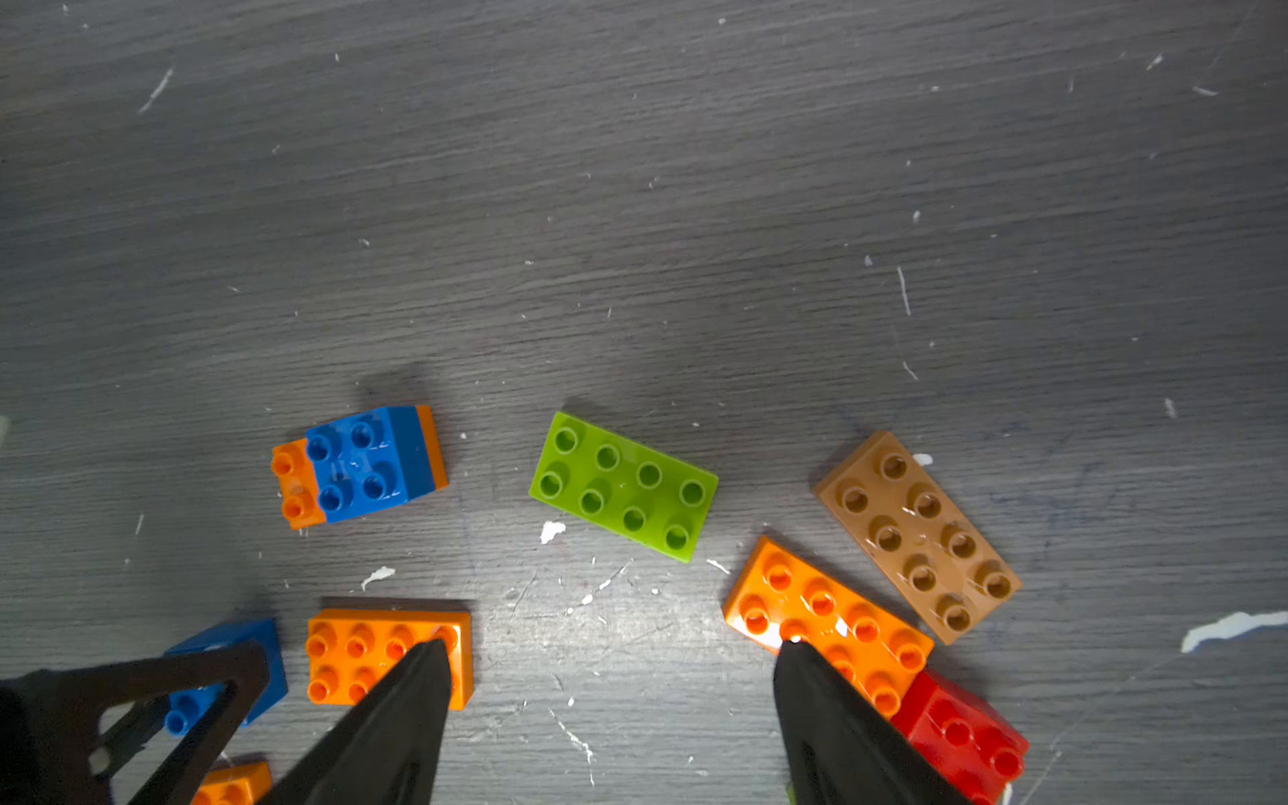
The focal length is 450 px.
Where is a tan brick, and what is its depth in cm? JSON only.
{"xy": [920, 537], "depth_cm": 15.0}
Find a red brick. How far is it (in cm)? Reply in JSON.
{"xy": [962, 732], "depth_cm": 14.0}
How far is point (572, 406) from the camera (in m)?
0.172
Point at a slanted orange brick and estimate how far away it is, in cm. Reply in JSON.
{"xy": [827, 620], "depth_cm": 15.4}
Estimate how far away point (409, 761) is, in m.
0.075
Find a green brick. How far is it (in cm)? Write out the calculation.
Location: (622, 484)
Edge pixels: (542, 454), (705, 520)
Span in pixels = sqrt((705 - 542)^2 + (520 - 454)^2) = 176 px
True span ≈ 6.2 cm
Distance from the camera = focal length * true span / span in pixels = 450 * 6.2 / 176 = 15.9 cm
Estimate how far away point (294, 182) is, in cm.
18.4
